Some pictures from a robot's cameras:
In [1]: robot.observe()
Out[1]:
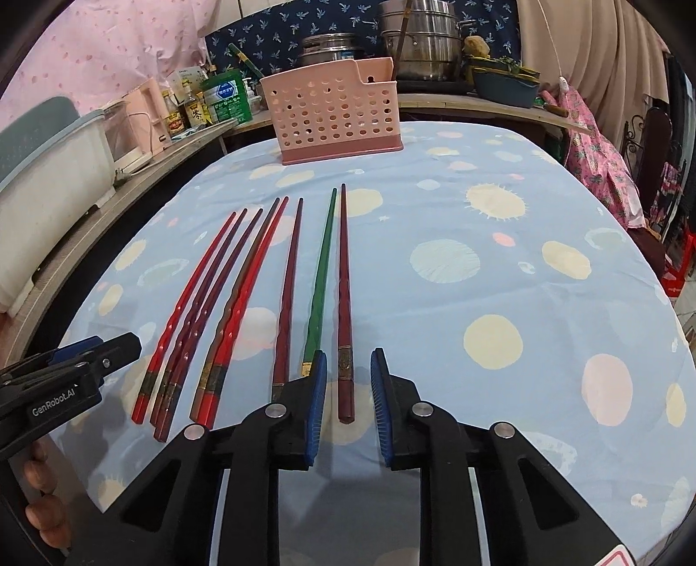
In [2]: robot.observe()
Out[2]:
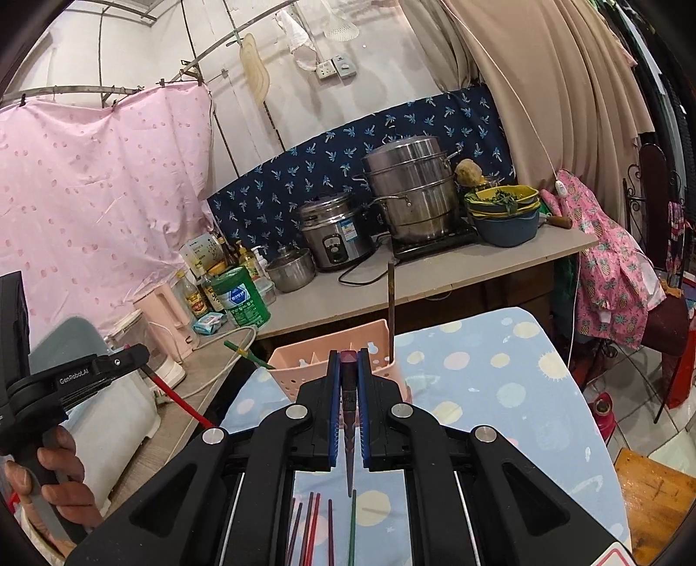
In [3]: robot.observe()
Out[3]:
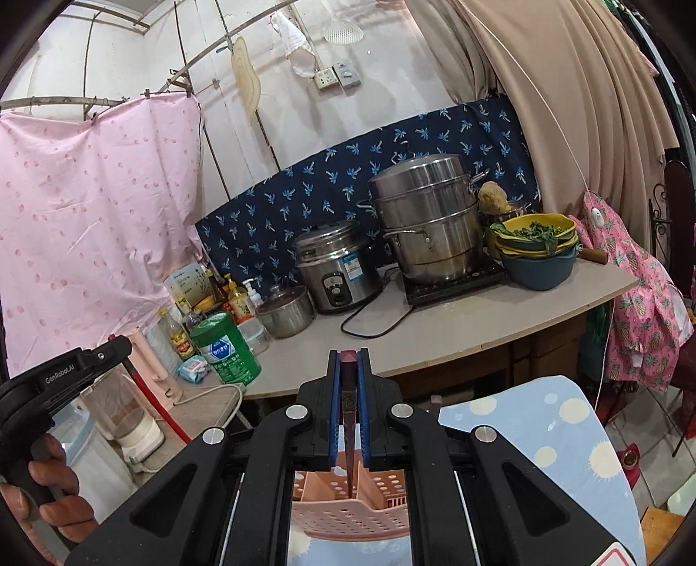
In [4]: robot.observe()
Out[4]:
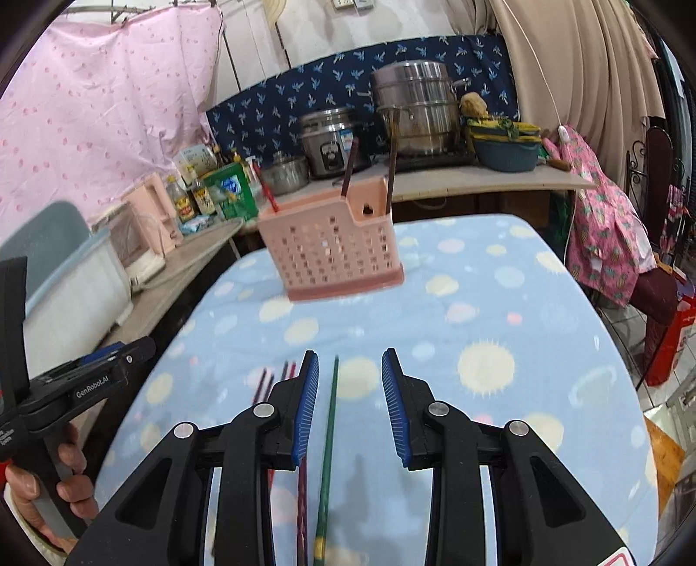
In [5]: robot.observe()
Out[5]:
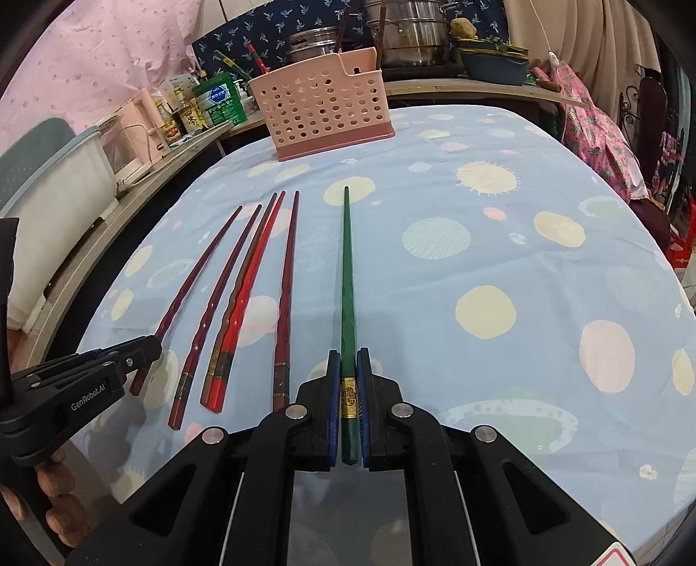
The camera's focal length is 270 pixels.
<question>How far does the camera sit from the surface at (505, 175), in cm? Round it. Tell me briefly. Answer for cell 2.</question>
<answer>88 centimeters or so.</answer>
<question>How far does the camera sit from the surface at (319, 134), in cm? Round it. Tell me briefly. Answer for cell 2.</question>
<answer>Somewhere near 111 centimeters.</answer>
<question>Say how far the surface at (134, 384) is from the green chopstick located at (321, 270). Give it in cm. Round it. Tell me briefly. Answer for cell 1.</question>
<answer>About 17 centimeters apart.</answer>
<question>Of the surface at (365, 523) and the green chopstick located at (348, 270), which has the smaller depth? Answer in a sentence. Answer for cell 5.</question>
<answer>It looks like the surface at (365, 523) is nearer.</answer>
